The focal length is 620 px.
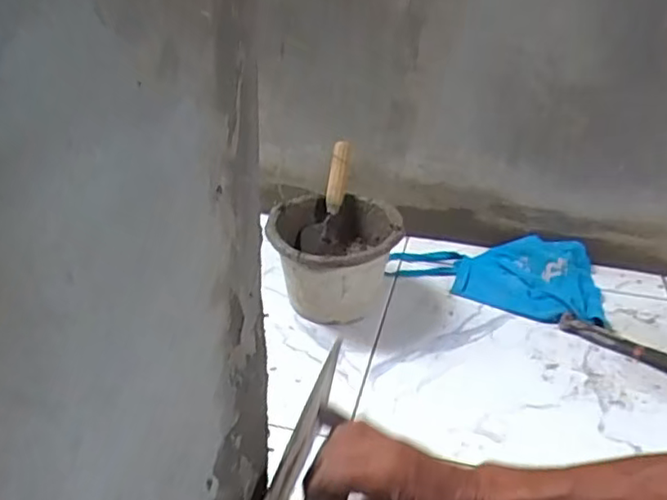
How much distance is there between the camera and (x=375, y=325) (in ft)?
3.35

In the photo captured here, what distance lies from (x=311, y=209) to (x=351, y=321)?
8.51 inches

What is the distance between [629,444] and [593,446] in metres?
0.05

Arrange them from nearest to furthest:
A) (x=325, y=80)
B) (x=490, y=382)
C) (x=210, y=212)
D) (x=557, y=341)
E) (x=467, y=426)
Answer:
1. (x=210, y=212)
2. (x=467, y=426)
3. (x=490, y=382)
4. (x=557, y=341)
5. (x=325, y=80)

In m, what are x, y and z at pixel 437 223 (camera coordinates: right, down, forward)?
(0.222, -0.057, 1.326)

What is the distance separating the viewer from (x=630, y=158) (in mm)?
1233

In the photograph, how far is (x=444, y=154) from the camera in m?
1.25

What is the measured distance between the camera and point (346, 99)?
125.8cm

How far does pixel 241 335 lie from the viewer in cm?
35.1

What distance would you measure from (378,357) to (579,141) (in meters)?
0.70

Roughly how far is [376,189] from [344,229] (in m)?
0.21

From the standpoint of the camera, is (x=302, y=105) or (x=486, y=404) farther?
(x=302, y=105)

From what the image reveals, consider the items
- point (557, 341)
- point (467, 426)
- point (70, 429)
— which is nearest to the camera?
point (70, 429)

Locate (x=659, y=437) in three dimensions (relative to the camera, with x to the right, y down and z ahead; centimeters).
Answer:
(44.3, 25.5, 84.6)

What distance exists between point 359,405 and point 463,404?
0.483 ft

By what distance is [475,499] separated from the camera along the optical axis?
1.402ft

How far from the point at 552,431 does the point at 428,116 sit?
2.221ft

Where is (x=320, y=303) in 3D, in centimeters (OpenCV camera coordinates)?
(-2.2, 8.7, 101.6)

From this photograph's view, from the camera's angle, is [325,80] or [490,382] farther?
[325,80]

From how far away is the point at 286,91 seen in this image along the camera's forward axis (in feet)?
4.04

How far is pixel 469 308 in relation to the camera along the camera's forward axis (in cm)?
111.9

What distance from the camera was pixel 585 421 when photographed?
0.87 meters

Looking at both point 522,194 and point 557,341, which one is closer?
point 557,341
